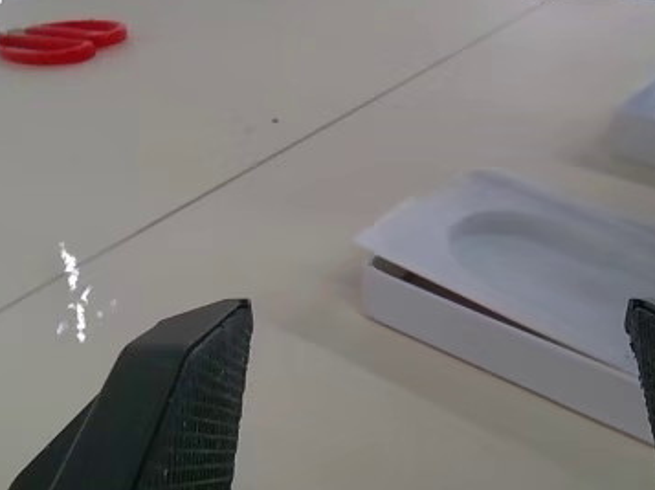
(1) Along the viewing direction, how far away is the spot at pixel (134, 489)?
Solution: 6.2 centimetres
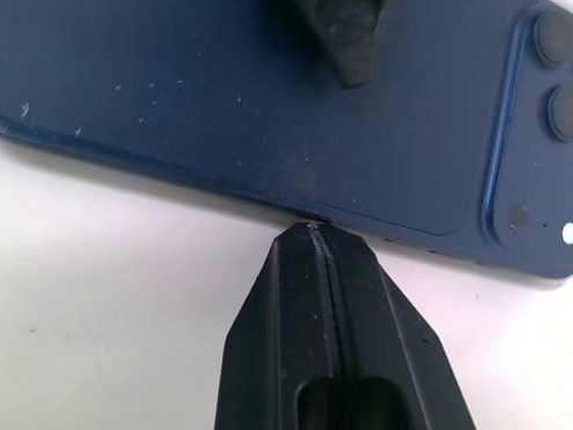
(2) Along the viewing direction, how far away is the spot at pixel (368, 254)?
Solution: 7.9 centimetres
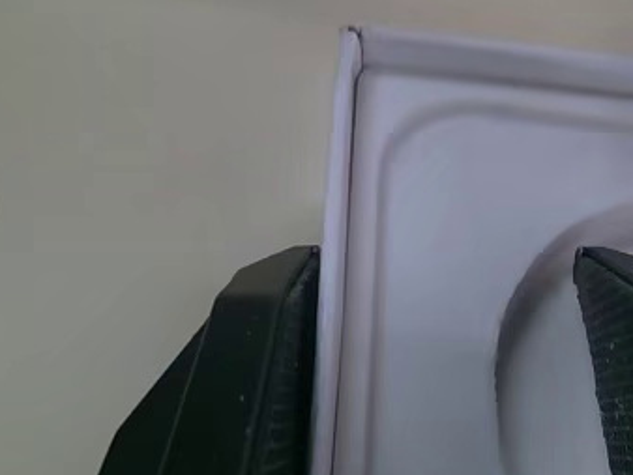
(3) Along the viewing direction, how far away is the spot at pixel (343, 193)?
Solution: 9.7 centimetres
